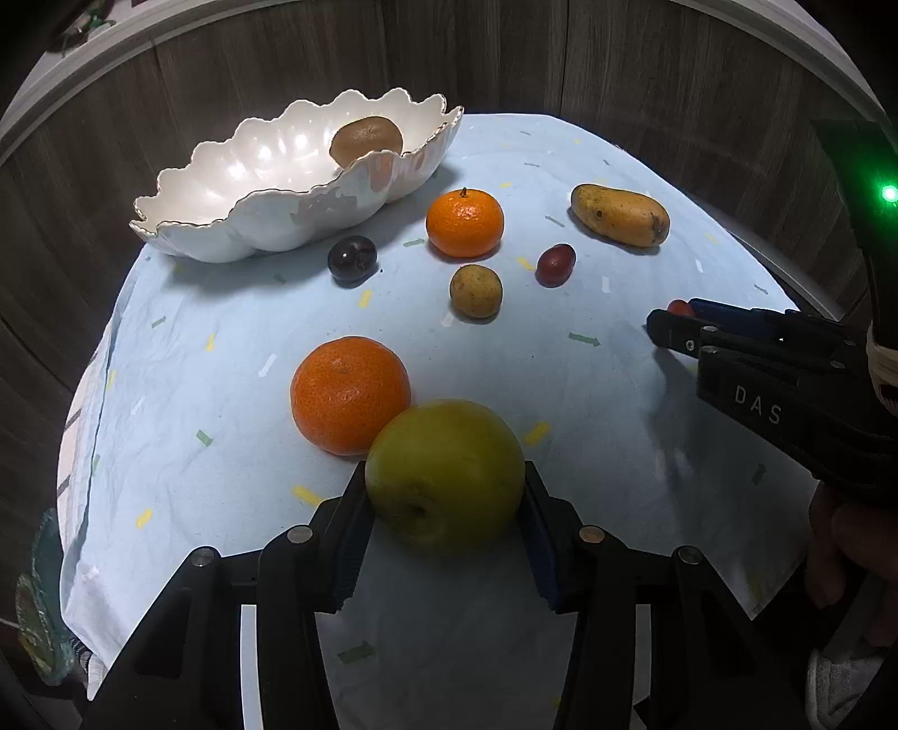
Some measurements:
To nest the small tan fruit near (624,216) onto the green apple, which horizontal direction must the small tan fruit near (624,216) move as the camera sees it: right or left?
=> left
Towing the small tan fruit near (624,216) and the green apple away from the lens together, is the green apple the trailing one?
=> yes
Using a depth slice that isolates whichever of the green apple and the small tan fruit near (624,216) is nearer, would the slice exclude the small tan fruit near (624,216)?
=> yes
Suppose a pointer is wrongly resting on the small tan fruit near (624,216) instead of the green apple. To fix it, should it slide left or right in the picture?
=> left
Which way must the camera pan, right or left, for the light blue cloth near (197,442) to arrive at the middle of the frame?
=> left
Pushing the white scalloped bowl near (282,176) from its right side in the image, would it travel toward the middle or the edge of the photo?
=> the edge
